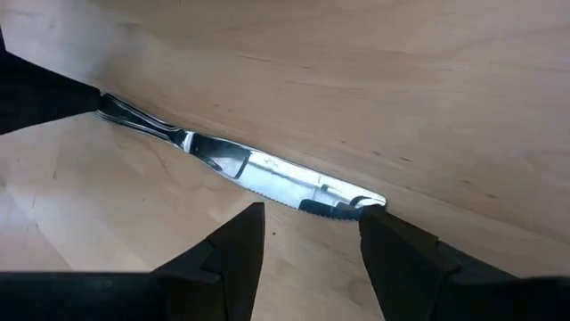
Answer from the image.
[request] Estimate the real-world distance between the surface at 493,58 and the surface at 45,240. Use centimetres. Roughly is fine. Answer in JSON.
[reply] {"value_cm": 32}
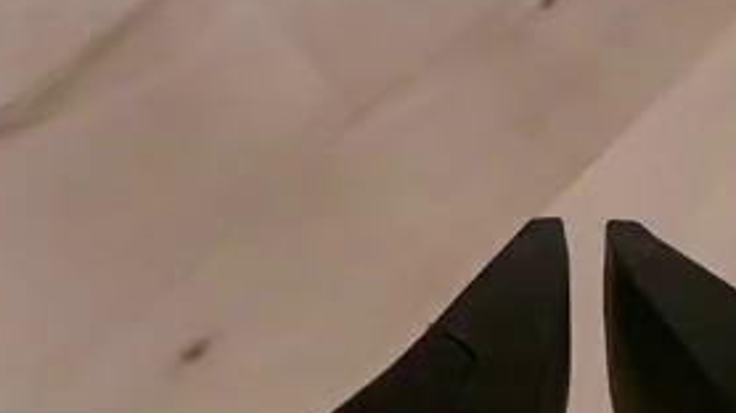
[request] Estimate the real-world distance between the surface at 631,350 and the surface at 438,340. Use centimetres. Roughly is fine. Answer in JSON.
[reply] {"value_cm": 3}
